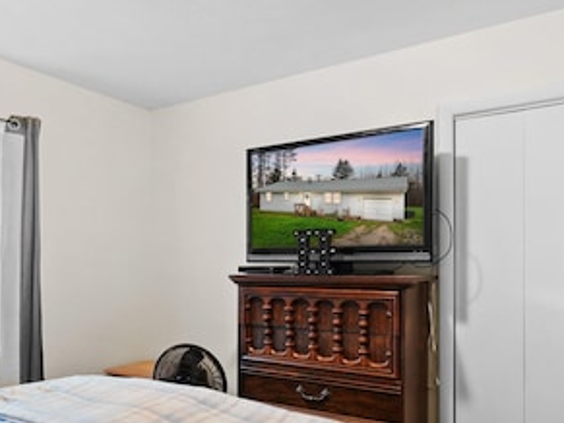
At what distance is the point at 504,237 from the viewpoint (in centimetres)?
274

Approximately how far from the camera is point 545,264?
104 inches

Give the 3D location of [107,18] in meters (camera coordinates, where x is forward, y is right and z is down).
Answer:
(2.63, -0.87, -0.94)

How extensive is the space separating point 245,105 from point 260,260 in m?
1.07

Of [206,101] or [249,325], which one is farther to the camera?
[206,101]

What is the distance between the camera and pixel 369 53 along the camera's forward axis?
315 centimetres

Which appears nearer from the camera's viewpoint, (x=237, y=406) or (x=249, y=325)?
(x=237, y=406)

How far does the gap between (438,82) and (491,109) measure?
324mm

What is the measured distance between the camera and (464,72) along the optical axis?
2.92 metres

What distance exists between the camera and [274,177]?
10.7ft

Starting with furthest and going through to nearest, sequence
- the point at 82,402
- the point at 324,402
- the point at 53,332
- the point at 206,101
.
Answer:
the point at 206,101 → the point at 53,332 → the point at 324,402 → the point at 82,402

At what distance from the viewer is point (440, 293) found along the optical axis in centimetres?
287

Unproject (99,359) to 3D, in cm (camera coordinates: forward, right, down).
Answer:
(349, -128, 104)

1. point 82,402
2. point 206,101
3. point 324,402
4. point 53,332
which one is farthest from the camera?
point 206,101

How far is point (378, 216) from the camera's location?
2.90 m

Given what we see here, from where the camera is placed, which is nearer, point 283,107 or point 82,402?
point 82,402

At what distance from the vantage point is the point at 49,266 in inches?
127

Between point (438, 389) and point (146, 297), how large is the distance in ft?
7.19

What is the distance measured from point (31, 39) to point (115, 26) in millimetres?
510

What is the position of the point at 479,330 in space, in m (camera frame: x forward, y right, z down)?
(2.76, 1.00, 0.62)

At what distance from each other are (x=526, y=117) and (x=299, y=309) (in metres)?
1.46

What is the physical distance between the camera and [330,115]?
10.9 feet

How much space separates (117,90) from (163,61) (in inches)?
25.3
